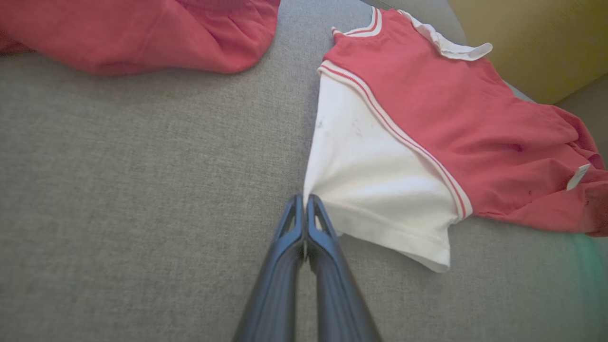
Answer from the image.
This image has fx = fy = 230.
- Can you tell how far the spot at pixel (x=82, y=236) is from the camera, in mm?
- It's roughly 97 mm from the lens.
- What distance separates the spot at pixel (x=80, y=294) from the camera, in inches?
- The spot at pixel (x=80, y=294) sits about 3.6 in away.
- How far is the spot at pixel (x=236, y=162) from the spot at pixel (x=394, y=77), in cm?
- Around 17.3 cm.
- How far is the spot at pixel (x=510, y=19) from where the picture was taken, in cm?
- Its depth is about 55.1 cm.
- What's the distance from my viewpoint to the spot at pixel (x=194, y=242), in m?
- The depth is 0.112 m.
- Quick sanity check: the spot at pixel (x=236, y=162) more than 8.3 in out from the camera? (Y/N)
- N.
